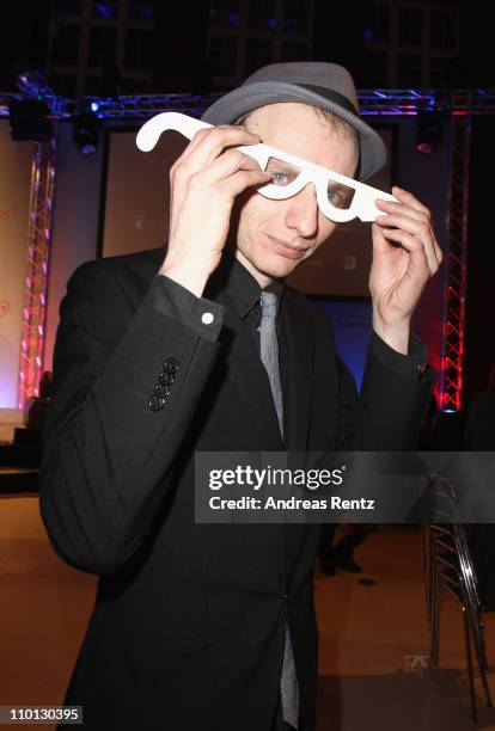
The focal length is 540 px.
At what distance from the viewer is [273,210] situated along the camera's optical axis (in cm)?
117

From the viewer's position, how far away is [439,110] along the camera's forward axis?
8.56 meters

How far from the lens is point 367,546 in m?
5.98

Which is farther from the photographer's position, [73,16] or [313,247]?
[73,16]

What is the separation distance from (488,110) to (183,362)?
968 centimetres

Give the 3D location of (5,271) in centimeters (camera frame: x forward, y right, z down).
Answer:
(982, -442, -171)

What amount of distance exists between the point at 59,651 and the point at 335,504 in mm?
2783

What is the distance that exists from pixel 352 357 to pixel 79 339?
901 centimetres

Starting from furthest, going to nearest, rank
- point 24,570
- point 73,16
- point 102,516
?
point 73,16 > point 24,570 > point 102,516

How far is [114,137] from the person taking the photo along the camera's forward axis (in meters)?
10.1

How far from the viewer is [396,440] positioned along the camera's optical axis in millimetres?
1340

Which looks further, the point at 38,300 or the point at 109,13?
the point at 109,13

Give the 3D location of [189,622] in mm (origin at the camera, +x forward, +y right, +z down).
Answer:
(1066, -115, 511)

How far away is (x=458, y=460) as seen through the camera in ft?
12.6

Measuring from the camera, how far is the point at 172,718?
1045mm

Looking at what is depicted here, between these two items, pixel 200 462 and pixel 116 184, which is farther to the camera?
pixel 116 184

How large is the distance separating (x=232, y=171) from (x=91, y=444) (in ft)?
1.61

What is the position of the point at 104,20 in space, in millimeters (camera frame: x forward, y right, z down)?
(12430, -3301, -7969)

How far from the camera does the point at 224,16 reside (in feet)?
40.7

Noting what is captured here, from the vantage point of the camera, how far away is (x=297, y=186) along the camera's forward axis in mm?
1129

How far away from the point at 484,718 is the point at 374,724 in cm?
66

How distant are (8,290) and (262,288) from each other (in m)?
9.58

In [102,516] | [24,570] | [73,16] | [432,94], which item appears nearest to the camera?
[102,516]
